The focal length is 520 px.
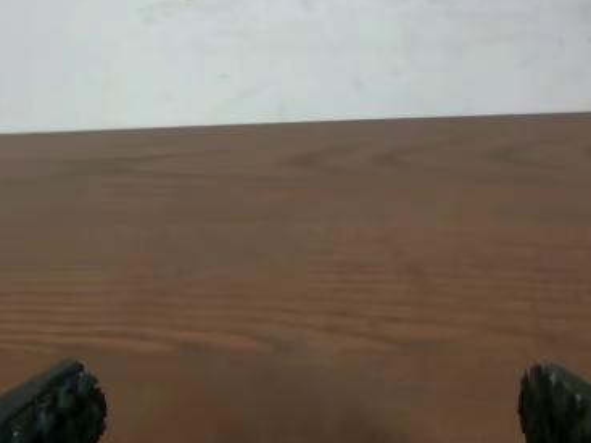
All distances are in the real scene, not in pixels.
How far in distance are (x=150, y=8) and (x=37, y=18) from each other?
0.413 feet

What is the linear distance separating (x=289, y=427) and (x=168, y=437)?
0.208 ft

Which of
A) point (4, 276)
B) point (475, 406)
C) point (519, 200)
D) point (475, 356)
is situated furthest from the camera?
point (519, 200)

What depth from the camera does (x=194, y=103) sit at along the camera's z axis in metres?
0.605

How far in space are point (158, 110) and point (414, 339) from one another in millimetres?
424

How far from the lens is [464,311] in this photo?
0.337 metres

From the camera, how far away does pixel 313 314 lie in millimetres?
346

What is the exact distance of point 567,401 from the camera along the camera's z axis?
8.1cm

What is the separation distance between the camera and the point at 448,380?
293mm

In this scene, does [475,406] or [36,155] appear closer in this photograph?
[475,406]

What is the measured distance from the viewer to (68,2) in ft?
1.818

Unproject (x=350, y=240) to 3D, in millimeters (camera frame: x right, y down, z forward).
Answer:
(43, 15, 410)

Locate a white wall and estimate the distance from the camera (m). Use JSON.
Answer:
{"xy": [308, 15], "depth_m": 0.546}

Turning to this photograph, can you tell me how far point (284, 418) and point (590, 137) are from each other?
44.4 cm

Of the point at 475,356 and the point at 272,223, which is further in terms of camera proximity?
the point at 272,223

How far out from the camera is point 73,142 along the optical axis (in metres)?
0.607

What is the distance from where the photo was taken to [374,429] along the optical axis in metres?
0.272

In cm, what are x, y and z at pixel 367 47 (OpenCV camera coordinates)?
(7.9, -18.9, 56.0)
